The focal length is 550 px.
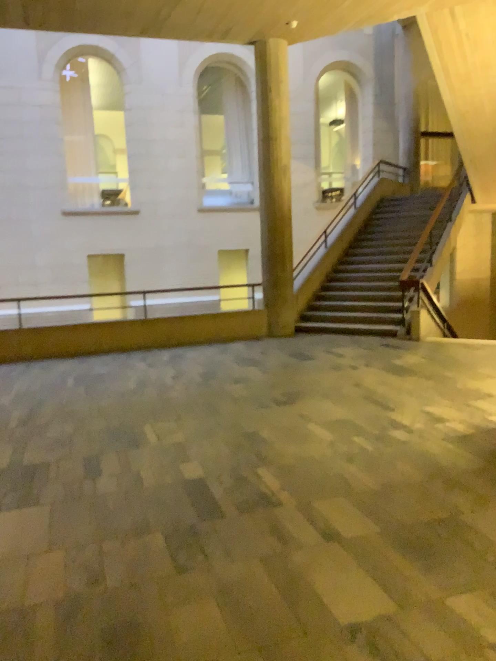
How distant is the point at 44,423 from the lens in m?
4.84

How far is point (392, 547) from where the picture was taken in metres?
2.78

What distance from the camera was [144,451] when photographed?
13.8 feet

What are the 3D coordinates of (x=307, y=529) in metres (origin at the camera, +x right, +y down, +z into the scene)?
(0.33, 1.12, 2.99)

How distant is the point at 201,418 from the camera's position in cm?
494

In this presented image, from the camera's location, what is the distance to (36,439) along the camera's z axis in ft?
14.8

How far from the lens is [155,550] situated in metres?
2.85

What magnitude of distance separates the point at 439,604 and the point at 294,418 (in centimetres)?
260

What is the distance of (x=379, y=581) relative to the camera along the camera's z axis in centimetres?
252

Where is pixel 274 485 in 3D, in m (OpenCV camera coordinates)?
(0.17, 1.04, 3.56)

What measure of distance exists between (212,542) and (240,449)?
4.35ft

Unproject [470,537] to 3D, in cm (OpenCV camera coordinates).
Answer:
(115, 110, 285)

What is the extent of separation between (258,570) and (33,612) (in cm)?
100

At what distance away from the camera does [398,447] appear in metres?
4.15

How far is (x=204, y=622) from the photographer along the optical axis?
7.52ft

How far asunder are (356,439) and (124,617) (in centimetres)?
246
